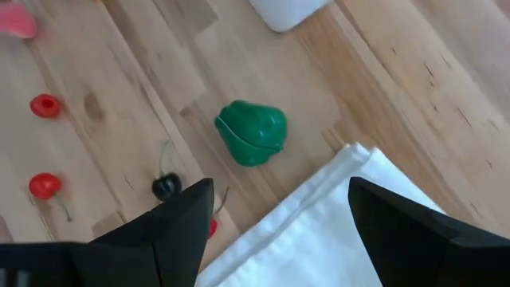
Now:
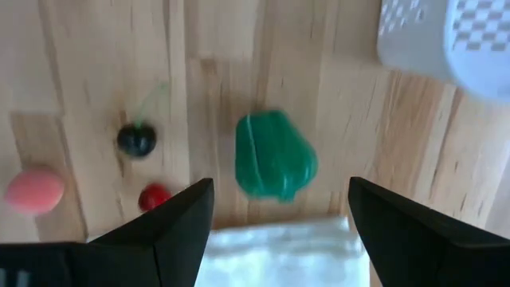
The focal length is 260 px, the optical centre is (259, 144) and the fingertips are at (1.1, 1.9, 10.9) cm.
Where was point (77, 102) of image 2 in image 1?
[125, 191]
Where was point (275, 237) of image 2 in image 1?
[303, 197]
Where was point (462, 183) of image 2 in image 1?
[412, 57]
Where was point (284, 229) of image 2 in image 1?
[306, 185]
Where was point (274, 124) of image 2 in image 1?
[236, 108]
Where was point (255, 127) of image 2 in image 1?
[224, 117]
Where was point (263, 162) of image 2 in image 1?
[242, 133]
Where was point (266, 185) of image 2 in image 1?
[252, 142]
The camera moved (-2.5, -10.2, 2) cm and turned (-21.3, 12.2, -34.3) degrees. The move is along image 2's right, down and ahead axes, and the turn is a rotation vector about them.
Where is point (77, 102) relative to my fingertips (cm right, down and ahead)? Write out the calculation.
Same point in image 1: (125, 191)
Lens distortion: small
Corrected for the turn = (125, 191) rotated by (21.3, -12.2, 34.3) degrees = (63, -25)
Shift in y = -25 − 102 = -127 px
Pixels from centre = -25 − 144 = -169 px
Depth = (focal length × move down − pixels from centre × move ahead) / shift = (260 × (-10.2) − (-169) × 2) / (-127) = (-2652 − (-338)) / (-127) = -2314 / (-127) = 18.2 cm
Right of the camera ≈ -12.9 cm
Down from the camera ≈ -3.0 cm
Offset = (right, down, depth) − fingertips = (-12.9, -3.0, 18.2) − (1.1, 1.9, 10.9) = (-14.0, -4.9, 7.3) cm
Would the fingertips close on that exact spot? no
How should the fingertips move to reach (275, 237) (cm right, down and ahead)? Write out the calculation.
Same point in image 1: (303, 197)
Lens distortion: small
Corrected for the turn = (303, 197) rotated by (21.3, -12.2, 34.3) degrees = (241, 104)
Shift in y = 104 − 237 = -133 px
Pixels from centre = 104 − 144 = -40 px
Depth = (focal length × move down − pixels from centre × move ahead) / shift = (260 × (-10.2) − (-40) × 2) / (-133) = (-2652 − (-80)) / (-133) = -2572 / (-133) = 19.3 cm
Right of the camera = (x − centre x) × depth / focal length = (275 − 259) × 19.3 / 260 = 1.2 cm
Down from the camera = (y − centre y) × depth / focal length = (237 − 144) × 19.3 / 260 = 6.9 cm
Offset = (right, down, depth) − fingertips = (1.2, 6.9, 19.3) − (1.1, 1.9, 10.9) = (0.1, 5.0, 8.4) cm
Would the fingertips close on that exact spot? no
